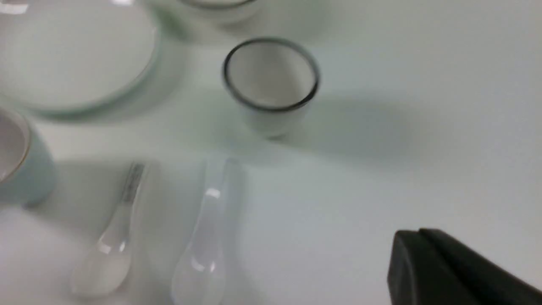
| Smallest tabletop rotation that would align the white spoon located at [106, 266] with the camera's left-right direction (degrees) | 71 |
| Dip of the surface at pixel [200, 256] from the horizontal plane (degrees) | 9 |
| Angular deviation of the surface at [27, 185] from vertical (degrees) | 14 |
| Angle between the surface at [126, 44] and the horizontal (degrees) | 6 |
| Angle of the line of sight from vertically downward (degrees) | 29 |
